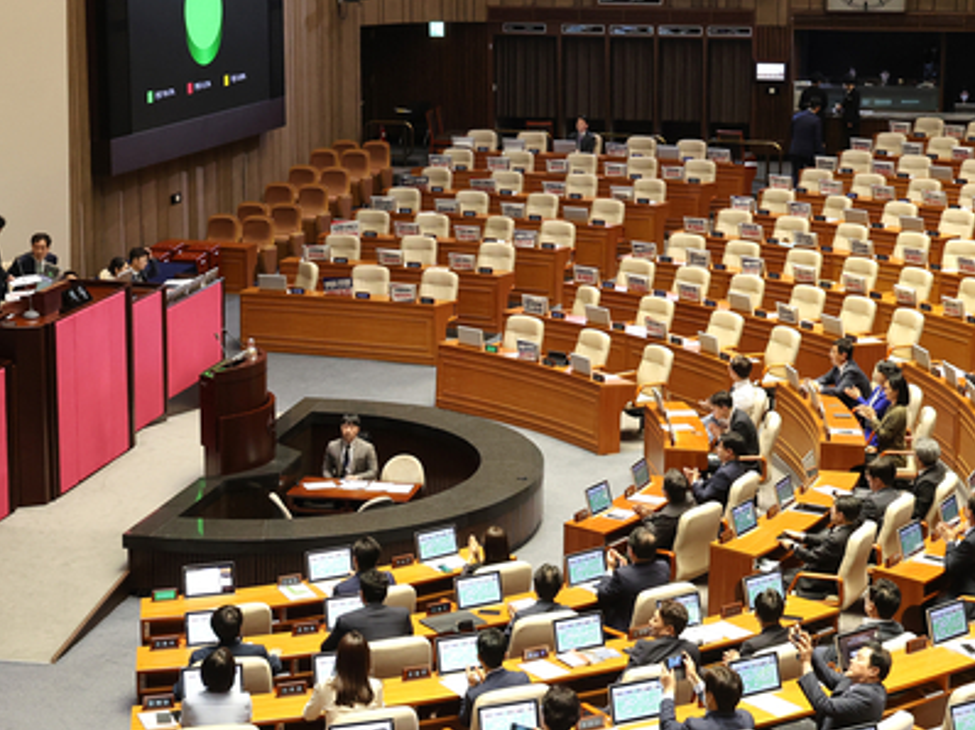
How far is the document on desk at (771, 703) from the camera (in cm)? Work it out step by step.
Edge pixels: (742, 701), (801, 710)
Physical size ≈ 28.6 cm
Size in pixels = √((801 - 742)² + (710 - 701)²) = 60 px
Focal length ≈ 1770 px
Depth = focal length · physical size / size in pixels = 1770 · 28.6 / 60 = 843.7 cm
